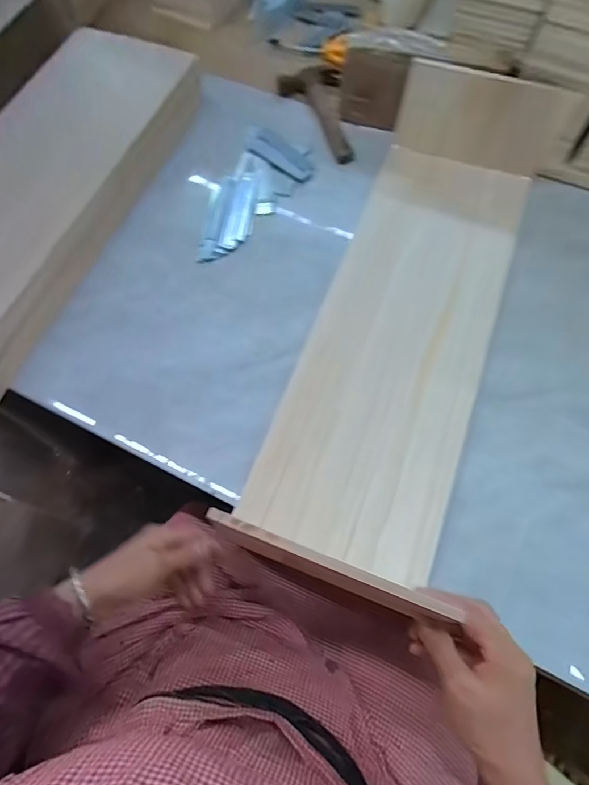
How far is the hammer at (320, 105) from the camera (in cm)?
64.2
